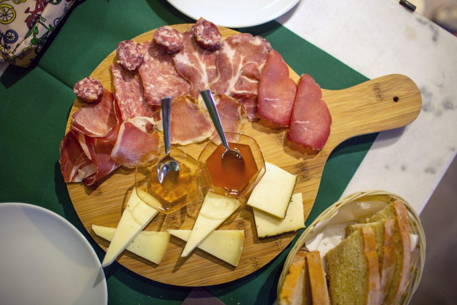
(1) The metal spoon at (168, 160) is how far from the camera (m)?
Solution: about 0.437 metres
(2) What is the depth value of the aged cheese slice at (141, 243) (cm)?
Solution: about 44.2 centimetres
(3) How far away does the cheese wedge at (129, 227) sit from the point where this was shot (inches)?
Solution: about 17.1 inches
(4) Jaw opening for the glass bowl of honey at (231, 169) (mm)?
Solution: about 74 millimetres
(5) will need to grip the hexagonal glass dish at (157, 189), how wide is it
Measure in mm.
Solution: about 73 millimetres
